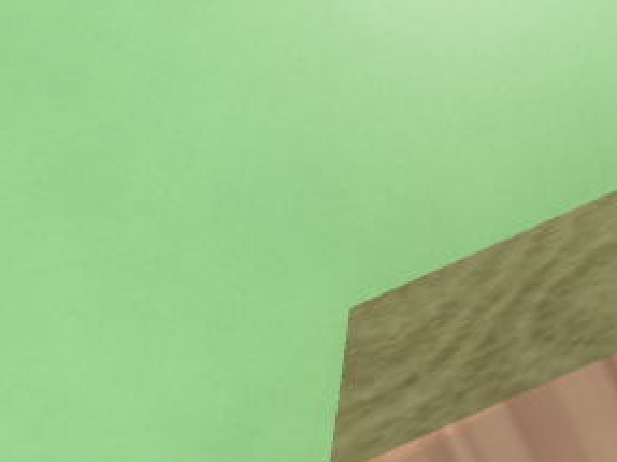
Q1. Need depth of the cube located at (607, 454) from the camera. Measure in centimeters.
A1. Estimated at 17.6 cm.

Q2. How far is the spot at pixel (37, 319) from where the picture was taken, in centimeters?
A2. Roughly 23.7 cm.

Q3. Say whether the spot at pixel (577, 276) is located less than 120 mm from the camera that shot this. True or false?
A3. false

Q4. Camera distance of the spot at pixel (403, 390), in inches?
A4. The depth is 7.6 in.

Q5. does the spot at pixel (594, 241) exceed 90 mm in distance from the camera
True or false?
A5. true

